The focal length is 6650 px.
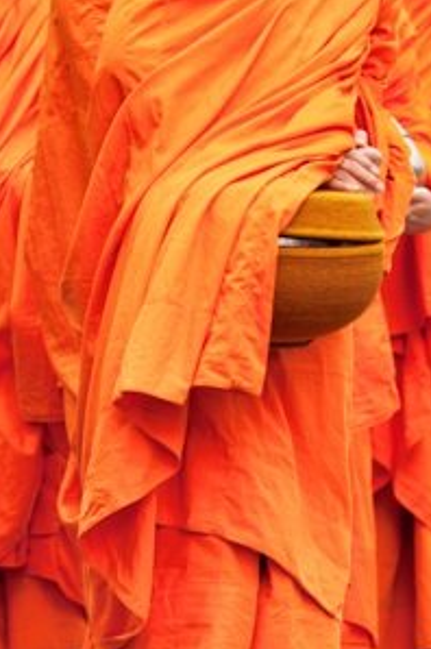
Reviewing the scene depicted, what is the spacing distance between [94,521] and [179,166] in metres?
0.66

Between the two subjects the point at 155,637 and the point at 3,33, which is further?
the point at 3,33

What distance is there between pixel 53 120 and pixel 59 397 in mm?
587

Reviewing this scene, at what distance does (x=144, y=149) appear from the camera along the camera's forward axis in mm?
11661

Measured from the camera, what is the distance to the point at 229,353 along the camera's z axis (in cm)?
1125

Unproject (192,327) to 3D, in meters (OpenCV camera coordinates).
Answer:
(-0.04, 0.01, 11.28)

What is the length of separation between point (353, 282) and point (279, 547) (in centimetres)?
48

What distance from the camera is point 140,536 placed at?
11.4m

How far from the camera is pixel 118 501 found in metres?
11.3

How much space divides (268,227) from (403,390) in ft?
10.1

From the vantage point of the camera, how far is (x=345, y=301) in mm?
11430

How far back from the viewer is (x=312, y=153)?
37.8ft

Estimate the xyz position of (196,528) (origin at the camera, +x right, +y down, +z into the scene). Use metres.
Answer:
(-0.03, 0.35, 11.46)

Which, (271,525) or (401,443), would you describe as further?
(401,443)

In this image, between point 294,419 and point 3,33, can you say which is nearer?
point 294,419

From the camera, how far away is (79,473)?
1207cm

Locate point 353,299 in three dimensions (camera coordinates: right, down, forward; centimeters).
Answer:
(24, -4, 1145)

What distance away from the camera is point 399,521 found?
1464cm

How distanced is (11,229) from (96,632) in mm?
1963

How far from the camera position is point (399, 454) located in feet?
47.5

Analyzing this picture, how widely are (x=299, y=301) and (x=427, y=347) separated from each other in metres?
3.08
